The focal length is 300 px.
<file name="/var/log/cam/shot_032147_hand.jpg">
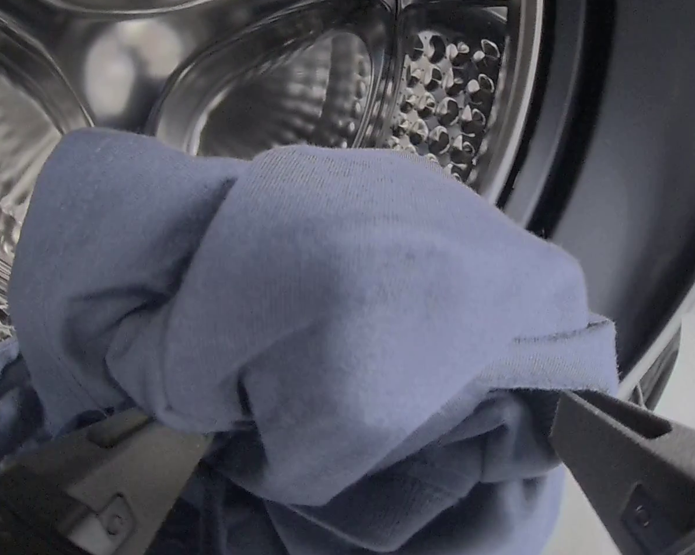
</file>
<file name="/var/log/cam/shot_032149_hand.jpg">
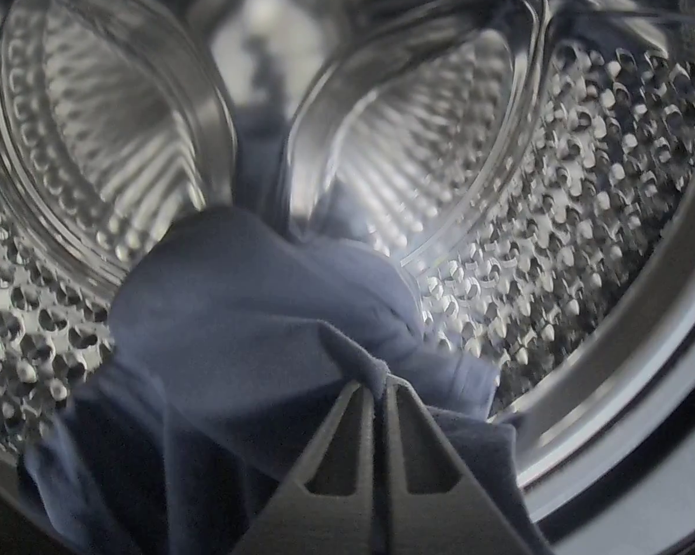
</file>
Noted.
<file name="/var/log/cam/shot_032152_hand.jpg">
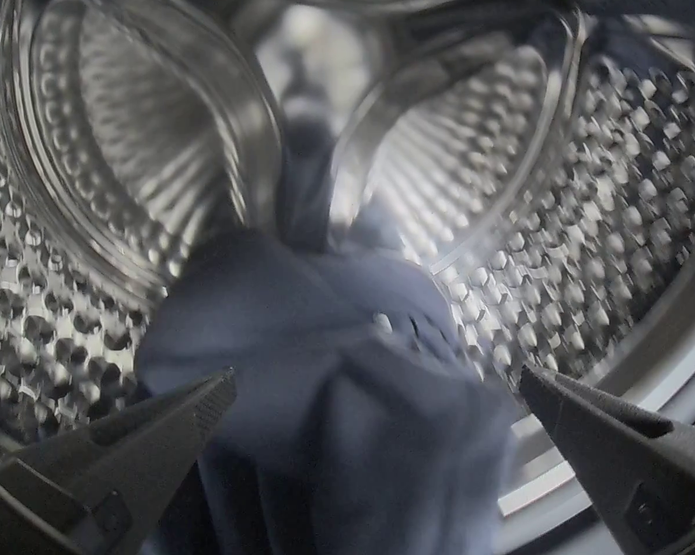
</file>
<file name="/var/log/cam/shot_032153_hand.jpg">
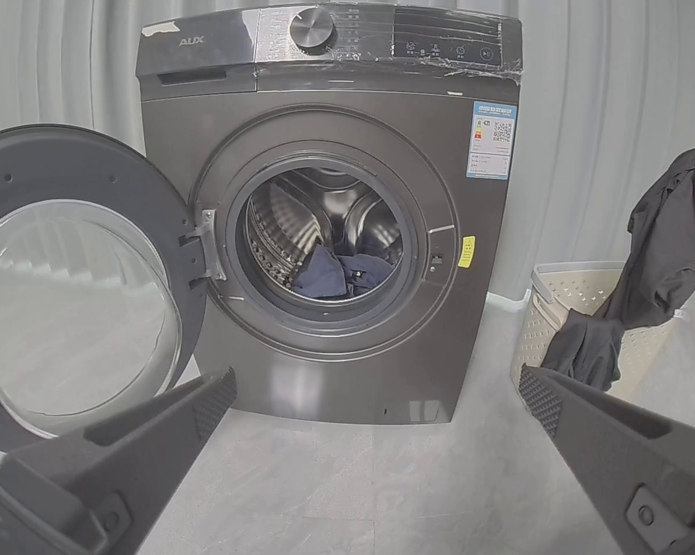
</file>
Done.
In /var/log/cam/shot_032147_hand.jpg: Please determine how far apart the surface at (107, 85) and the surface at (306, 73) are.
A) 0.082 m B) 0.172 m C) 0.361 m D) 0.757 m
B) 0.172 m
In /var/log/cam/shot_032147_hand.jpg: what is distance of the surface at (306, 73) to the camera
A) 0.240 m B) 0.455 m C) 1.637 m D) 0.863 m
A) 0.240 m
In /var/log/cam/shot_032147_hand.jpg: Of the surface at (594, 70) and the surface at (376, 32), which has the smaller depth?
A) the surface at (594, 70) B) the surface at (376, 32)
A) the surface at (594, 70)
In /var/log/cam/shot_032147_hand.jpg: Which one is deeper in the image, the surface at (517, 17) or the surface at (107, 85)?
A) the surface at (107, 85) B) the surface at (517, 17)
A) the surface at (107, 85)
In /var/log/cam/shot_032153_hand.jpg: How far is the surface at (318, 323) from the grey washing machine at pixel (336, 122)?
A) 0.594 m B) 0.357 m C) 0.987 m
B) 0.357 m
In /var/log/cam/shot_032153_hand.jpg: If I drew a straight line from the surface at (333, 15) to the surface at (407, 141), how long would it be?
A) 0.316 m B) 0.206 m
B) 0.206 m
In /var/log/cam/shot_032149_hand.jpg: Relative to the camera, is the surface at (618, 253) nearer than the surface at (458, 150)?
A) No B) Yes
B) Yes
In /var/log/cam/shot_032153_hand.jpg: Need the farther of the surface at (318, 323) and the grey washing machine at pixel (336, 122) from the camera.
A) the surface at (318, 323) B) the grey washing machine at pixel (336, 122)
A) the surface at (318, 323)
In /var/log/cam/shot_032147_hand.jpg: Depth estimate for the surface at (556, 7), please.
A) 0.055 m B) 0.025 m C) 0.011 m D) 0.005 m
A) 0.055 m
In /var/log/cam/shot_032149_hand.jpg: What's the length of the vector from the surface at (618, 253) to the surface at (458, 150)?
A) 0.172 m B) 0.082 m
A) 0.172 m
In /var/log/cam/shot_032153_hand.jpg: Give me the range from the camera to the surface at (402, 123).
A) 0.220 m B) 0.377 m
B) 0.377 m
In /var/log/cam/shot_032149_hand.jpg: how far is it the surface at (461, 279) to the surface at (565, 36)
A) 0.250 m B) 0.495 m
A) 0.250 m
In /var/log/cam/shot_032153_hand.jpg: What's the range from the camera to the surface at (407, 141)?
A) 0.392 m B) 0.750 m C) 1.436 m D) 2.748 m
A) 0.392 m
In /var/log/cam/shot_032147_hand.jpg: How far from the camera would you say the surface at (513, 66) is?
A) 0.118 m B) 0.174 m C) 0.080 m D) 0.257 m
C) 0.080 m
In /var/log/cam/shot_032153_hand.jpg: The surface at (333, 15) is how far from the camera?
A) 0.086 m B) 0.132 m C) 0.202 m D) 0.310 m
D) 0.310 m
